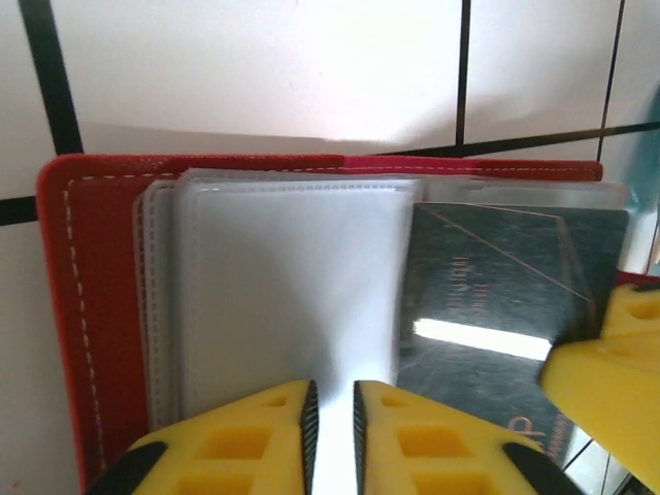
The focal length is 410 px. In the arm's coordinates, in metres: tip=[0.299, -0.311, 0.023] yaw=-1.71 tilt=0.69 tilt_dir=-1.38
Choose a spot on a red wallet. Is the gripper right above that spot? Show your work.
Red wallet: at (88, 193)
Where the gripper would land: (325, 391)
Error right in the image ~ -0.041 m
Error up in the image ~ 0.049 m
Image right, in the arm's axes = (cos(yaw), sin(yaw)) = (cos(-1.71), sin(-1.71)) = (-0.139, -0.990)
Image up, in the arm's axes = (-sin(yaw), cos(yaw)) = (0.990, -0.139)
Move = error right * image right + error up * image up = -0.041 * (-0.139, -0.990) + 0.049 * (0.990, -0.139) = (0.054, 0.034) m
Goal = tip + move = (0.299, -0.311) + (0.054, 0.034) = (0.353, -0.277) m
Distance to move = sqrt(0.054**2 + 0.034**2) = 0.064 m
Lined up (within 0.02 m)? 0.064 >= 0.02, so no
